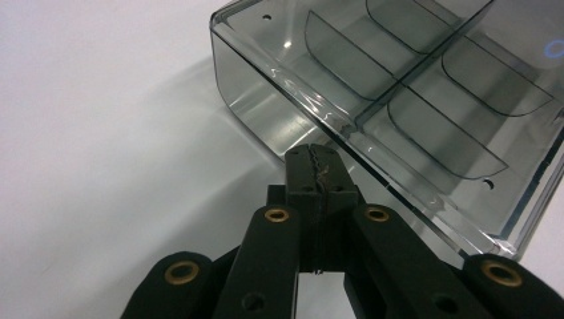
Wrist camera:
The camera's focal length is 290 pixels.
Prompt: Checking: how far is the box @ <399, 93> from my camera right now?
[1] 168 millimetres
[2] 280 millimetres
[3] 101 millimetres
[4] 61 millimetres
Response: [1]

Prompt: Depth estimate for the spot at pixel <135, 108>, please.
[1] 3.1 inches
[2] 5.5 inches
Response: [2]

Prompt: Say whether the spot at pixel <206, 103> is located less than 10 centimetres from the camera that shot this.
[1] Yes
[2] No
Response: [2]

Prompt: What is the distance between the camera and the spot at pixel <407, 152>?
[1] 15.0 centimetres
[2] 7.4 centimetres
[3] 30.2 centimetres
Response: [1]

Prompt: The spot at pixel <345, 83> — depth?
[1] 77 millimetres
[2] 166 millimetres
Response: [2]

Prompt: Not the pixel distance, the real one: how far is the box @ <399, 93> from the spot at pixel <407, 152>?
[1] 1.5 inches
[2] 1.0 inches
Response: [1]

